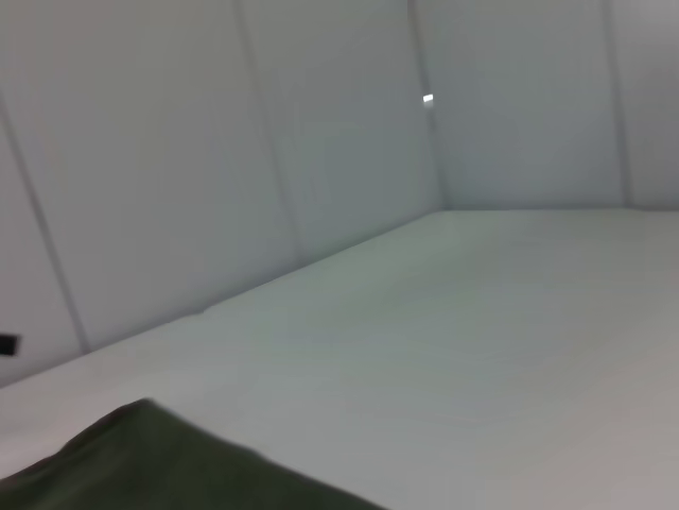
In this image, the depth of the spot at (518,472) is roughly 431 millimetres.
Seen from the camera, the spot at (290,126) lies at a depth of 1095 millimetres.
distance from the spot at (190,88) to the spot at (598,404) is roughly 737 millimetres
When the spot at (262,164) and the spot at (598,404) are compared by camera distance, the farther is the spot at (262,164).
